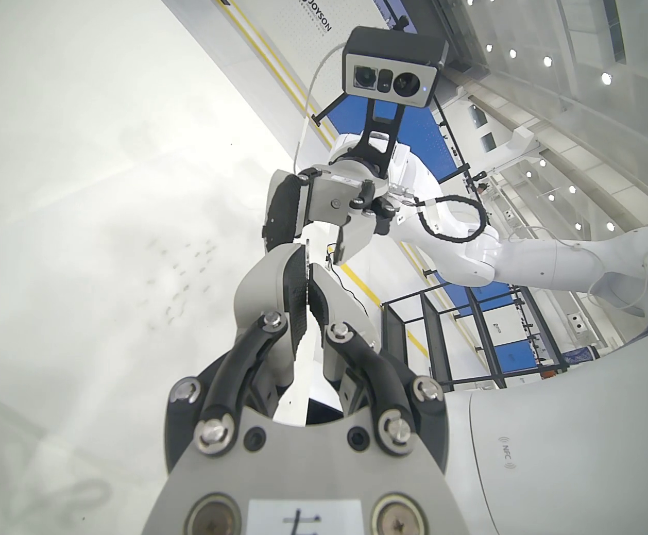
- I want to know how far the spot at pixel (130, 320) is from the camera. Roughly is fine.
- ~19 cm.
- How far from the camera would you say the spot at pixel (460, 96) is? Roughly is fine.
- ~538 cm.
- Does the spot at pixel (530, 346) sit beyond the 700 cm mark from the camera? Reply YES or NO.
- NO.
